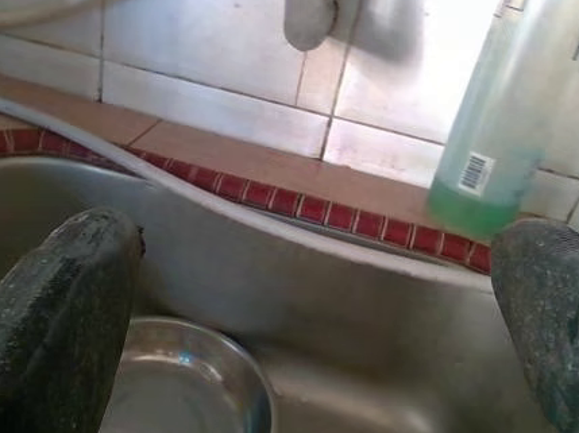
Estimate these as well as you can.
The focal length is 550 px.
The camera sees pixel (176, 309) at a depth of 431 mm.
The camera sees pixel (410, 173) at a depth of 430 mm.
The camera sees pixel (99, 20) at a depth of 415 mm.
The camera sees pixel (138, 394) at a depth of 392 mm.
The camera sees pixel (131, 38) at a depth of 418 mm.
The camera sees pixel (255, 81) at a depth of 418 mm.
